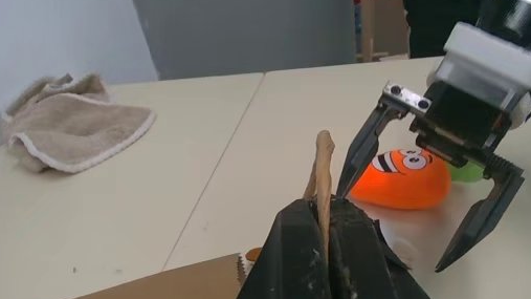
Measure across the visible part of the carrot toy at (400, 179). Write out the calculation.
Physical size ~ 4.9 cm
Endpoints: (400, 150), (400, 208)
Apparent size = 208 - 150 = 58 px
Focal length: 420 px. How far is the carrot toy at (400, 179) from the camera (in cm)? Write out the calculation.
Depth = focal length * physical size / apparent size = 420 * 4.9 / 58 = 35.5 cm
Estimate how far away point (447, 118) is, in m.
0.220
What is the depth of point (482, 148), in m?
0.224
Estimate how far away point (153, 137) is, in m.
0.568
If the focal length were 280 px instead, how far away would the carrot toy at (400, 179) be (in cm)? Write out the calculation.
Depth = focal length * physical size / apparent size = 280 * 4.9 / 58 = 23.7 cm
